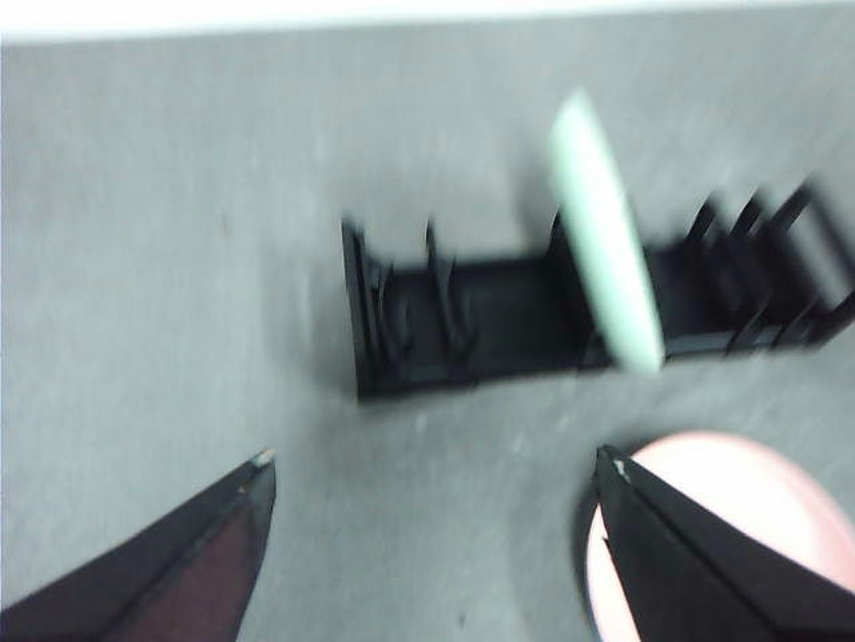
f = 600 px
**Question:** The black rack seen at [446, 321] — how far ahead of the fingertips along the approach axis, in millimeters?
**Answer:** The black rack seen at [446, 321]: 334 mm.

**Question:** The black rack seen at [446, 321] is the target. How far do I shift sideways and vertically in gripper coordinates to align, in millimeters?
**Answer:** The alignment correction needed for the black rack seen at [446, 321] in the gripper's own frame is 6 mm to the right and 93 mm down.

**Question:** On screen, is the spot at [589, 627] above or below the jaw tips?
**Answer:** In the photo, the spot at [589, 627] is below the jaw tips.

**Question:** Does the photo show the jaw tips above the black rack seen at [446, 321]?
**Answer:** No.

